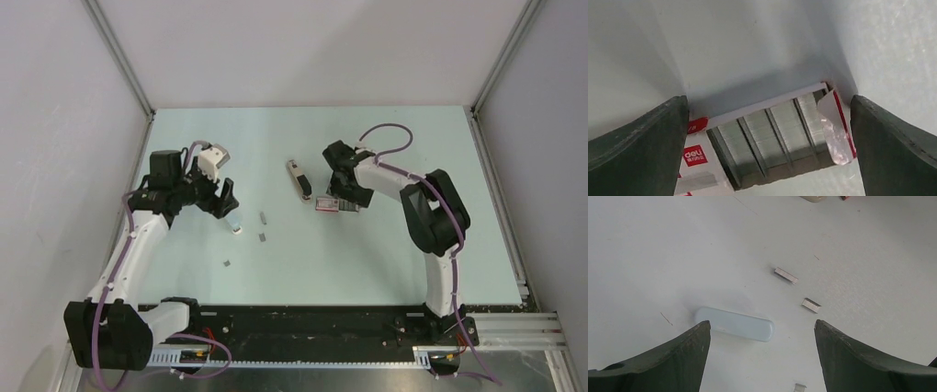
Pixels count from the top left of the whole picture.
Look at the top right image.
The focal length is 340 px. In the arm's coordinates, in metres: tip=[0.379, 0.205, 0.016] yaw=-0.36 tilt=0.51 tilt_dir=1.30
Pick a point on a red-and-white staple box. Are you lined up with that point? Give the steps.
Red-and-white staple box: at (767, 140)
Going straight down, the gripper lands at: (768, 102)
Error right in the image ~ 0.000 m
Error up in the image ~ -0.019 m
Image right, in the arm's axes = (cos(yaw), sin(yaw)) = (cos(-0.36), sin(-0.36)) = (0.936, -0.352)
Image up, in the arm's axes = (-sin(yaw), cos(yaw)) = (0.352, 0.936)
Move = error right * image right + error up * image up = 0.000 * (0.936, -0.352) + (-0.019) * (0.352, 0.936) = (-0.007, -0.018) m
Goal = tip + move = (0.379, 0.205) + (-0.007, -0.018) = (0.372, 0.187) m
Length of the move = sqrt((-0.007)**2 + (-0.018)**2) = 0.019 m
Lined up (within 0.02 m)? 0.019 < 0.02, so yes
